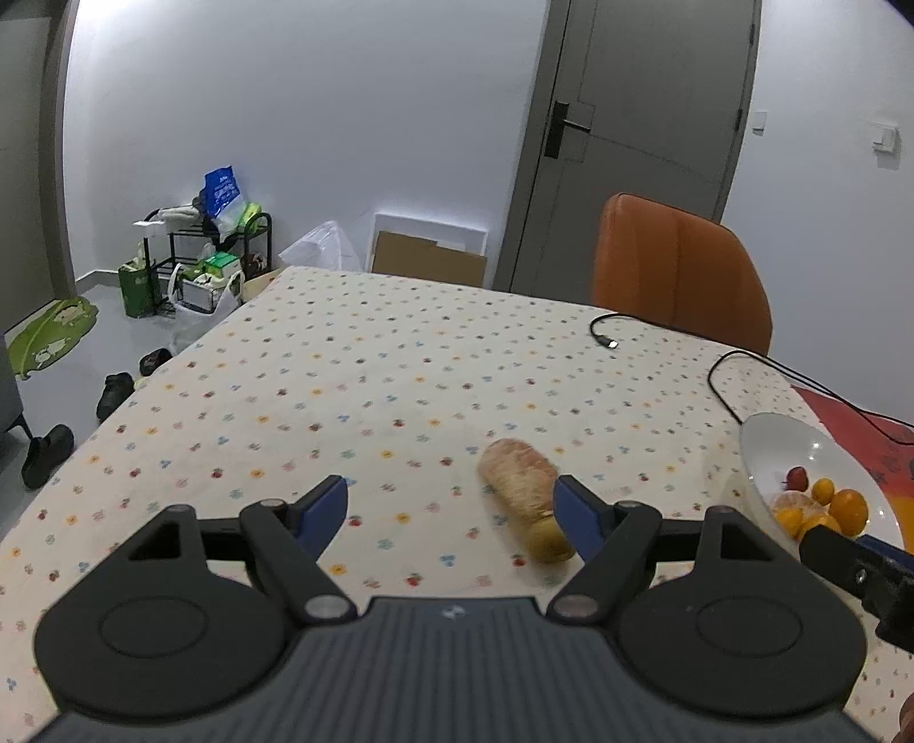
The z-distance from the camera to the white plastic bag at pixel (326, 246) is 146.2 centimetres.
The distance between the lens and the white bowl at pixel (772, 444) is 29.2 centimetres.
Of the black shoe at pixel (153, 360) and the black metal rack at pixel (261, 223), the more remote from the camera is the black metal rack.
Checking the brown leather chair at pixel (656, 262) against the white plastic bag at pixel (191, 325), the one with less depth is the brown leather chair.
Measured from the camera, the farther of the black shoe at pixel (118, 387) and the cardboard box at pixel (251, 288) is the cardboard box.
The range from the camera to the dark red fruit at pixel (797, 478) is 25.8 centimetres.
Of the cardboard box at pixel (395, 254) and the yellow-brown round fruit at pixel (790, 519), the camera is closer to the yellow-brown round fruit.
